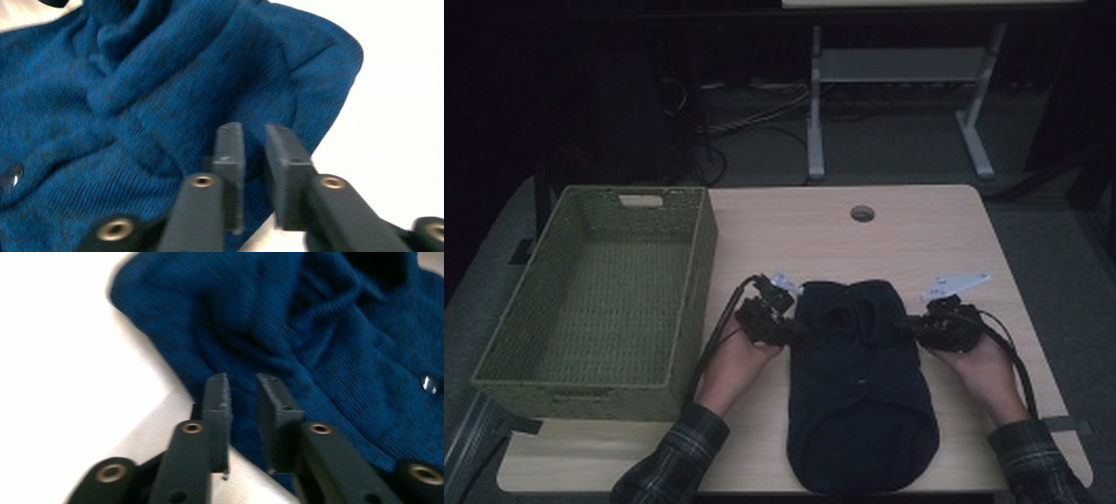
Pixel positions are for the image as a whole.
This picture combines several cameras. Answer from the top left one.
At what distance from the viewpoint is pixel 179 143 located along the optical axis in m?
0.115

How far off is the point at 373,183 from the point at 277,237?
6.6cm

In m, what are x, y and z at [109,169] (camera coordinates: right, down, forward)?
(-0.053, 0.020, 0.117)

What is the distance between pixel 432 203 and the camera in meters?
0.118

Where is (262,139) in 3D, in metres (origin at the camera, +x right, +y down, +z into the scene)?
(0.020, 0.007, 0.119)

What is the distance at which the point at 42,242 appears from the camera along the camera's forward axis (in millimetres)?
107

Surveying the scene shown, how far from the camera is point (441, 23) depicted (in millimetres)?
166

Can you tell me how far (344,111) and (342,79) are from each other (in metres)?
0.018

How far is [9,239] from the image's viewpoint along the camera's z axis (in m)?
0.107

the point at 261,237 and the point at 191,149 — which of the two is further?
the point at 191,149

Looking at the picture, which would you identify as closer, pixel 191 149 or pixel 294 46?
pixel 191 149

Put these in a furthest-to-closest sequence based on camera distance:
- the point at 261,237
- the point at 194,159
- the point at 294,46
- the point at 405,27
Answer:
the point at 405,27
the point at 294,46
the point at 194,159
the point at 261,237

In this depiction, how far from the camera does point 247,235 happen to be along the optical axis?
9.5 cm

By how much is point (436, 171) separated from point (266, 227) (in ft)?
0.325

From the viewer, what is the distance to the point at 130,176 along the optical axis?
0.115 meters

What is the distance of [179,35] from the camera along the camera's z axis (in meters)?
0.096

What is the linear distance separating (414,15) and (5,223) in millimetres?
272

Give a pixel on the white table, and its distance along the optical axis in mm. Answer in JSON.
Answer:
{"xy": [405, 102], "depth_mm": 142}
